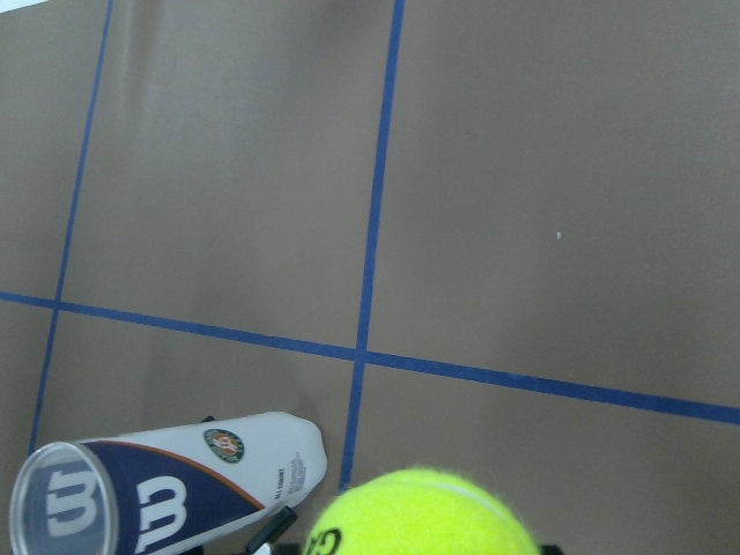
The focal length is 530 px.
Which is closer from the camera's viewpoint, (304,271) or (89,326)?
(304,271)

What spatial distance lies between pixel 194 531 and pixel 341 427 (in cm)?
16.0

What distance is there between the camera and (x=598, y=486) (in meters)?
0.351

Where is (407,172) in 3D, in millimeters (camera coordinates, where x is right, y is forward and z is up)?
(31, 442, 85)

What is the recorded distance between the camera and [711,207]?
34.3 centimetres

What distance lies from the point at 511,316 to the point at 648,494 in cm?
14.1

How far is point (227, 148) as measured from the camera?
534mm

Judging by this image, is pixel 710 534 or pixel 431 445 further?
pixel 431 445

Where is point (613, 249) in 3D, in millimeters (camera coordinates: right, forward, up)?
(166, 365, 18)

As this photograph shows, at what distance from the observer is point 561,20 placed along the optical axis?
401 mm

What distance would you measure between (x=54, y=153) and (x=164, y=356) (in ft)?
1.065

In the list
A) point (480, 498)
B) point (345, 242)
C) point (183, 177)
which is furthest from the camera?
point (183, 177)

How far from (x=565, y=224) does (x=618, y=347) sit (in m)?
0.092

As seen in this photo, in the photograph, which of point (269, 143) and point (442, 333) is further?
point (269, 143)

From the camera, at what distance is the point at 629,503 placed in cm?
34.1

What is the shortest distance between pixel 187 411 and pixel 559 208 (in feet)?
1.250

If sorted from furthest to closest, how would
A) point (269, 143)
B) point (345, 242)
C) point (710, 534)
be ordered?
1. point (269, 143)
2. point (345, 242)
3. point (710, 534)

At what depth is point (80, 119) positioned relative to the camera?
0.648 metres

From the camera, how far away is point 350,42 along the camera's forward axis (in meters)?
0.485

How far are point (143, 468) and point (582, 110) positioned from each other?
1.204 feet

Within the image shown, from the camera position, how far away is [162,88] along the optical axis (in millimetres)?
589

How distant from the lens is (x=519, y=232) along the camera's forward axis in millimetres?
395

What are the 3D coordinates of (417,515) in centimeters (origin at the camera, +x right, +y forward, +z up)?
(1.2, 13.1, -5.9)
